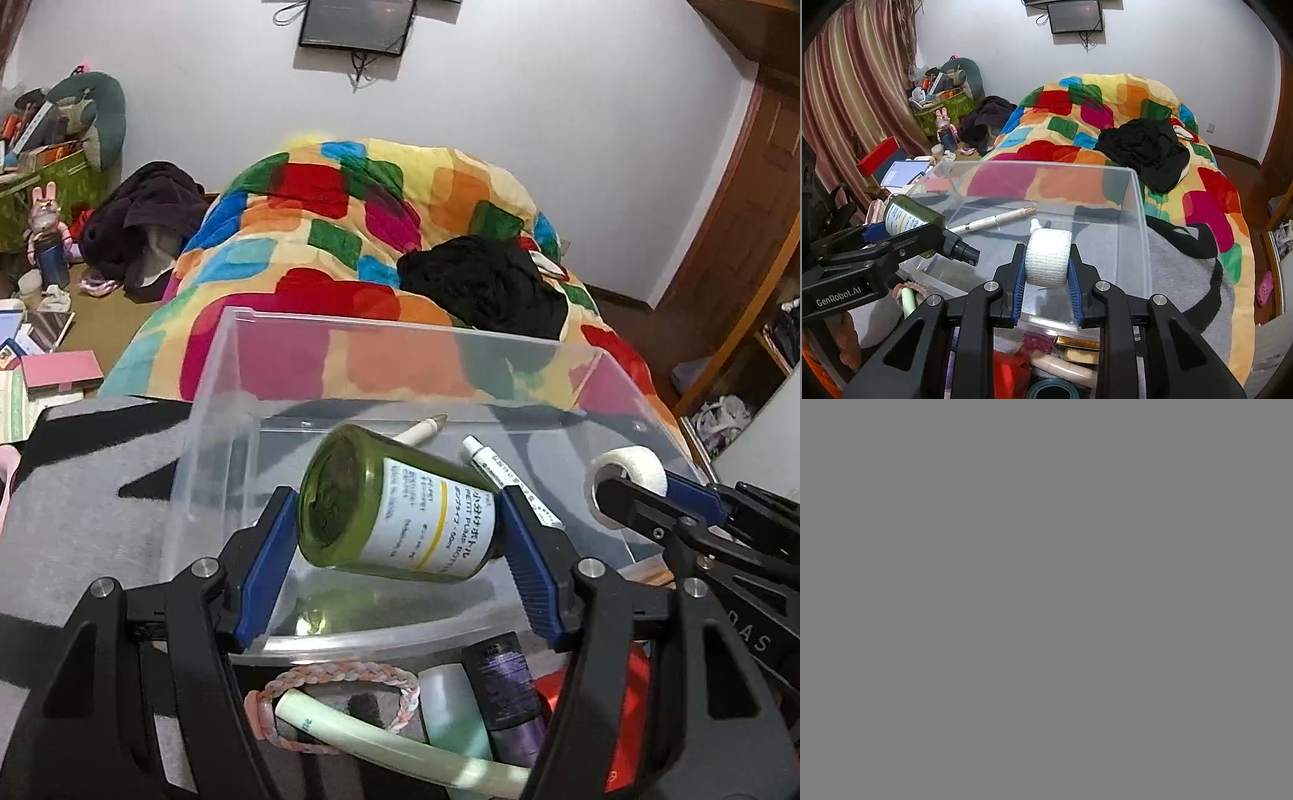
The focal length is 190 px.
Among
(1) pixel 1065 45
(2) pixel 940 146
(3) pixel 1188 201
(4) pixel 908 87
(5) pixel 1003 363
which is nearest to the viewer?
(5) pixel 1003 363

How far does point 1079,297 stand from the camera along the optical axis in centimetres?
7.1

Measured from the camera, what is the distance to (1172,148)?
0.480m

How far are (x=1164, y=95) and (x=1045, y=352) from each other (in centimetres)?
88.8

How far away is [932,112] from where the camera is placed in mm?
1375

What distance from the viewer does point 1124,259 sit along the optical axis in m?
0.163

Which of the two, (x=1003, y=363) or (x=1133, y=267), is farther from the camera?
(x=1133, y=267)

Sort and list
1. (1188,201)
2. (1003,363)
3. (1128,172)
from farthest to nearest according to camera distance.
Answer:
(1188,201) → (1128,172) → (1003,363)

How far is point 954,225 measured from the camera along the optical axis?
0.824 ft

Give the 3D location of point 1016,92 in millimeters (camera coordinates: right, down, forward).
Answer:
(-250, -1033, 1547)

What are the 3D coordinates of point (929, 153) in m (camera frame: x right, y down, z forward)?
(-1.129, -0.494, 1.591)

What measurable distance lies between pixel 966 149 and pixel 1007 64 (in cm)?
102.5

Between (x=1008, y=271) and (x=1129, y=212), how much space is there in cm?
13.4

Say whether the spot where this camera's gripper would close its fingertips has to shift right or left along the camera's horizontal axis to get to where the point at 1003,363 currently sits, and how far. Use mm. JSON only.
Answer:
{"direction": "left", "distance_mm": 27}

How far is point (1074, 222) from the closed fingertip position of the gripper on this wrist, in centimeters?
11.1

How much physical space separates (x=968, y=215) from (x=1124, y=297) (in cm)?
24.6

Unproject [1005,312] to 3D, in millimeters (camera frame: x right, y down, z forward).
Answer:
(-15, 42, 64)

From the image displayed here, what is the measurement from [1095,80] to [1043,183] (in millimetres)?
689

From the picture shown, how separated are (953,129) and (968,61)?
917mm

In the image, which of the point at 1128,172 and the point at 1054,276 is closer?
the point at 1054,276

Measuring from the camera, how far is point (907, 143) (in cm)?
140.0

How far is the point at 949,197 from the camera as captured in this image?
263mm

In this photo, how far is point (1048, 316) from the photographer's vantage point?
0.495 feet

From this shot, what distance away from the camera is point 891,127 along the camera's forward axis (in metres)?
1.236

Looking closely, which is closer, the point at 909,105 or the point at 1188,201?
the point at 1188,201

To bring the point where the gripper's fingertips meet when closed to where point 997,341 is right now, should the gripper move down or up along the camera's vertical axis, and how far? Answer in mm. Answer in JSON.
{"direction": "down", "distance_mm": 86}

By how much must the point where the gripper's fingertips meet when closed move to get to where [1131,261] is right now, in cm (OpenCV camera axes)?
(6.9, 1.0, 0.6)
